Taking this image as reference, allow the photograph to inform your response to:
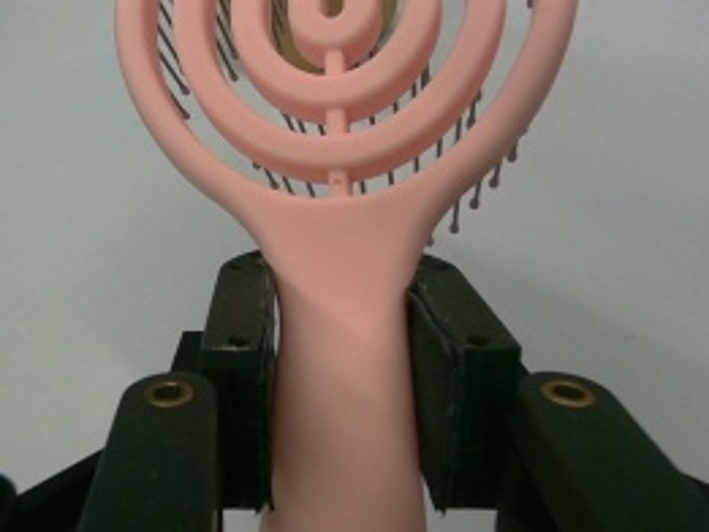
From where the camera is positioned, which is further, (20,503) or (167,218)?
(167,218)

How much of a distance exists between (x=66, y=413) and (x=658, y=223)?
21.3cm

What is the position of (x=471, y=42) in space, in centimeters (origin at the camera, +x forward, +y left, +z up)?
(8.9, -1.7, 3.3)

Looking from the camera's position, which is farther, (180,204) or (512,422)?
(180,204)

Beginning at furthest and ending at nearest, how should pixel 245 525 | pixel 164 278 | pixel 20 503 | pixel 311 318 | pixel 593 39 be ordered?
1. pixel 593 39
2. pixel 164 278
3. pixel 245 525
4. pixel 311 318
5. pixel 20 503

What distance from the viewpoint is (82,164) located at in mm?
255

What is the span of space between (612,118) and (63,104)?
249 mm

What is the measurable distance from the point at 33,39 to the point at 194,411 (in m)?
0.33

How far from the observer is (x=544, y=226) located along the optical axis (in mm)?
219

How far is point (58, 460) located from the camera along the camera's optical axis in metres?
0.18

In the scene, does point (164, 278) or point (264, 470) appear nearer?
point (264, 470)

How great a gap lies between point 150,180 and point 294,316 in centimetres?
18.4

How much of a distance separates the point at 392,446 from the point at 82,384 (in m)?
0.15

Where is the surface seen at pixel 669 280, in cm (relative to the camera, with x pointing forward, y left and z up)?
(20.4, -10.1, -0.5)

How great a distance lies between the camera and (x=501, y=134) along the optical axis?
88mm

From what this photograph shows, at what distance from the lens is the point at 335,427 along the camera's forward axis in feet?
0.27

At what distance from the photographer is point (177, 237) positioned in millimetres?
228

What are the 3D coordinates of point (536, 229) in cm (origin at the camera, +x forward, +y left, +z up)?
(21.9, -6.4, 1.3)

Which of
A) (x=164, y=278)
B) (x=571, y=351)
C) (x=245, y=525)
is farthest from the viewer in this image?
(x=164, y=278)

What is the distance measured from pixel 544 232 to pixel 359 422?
155mm

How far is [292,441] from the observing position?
0.267ft

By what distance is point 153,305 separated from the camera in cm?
21.1

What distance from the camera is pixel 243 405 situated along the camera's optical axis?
7.3 cm
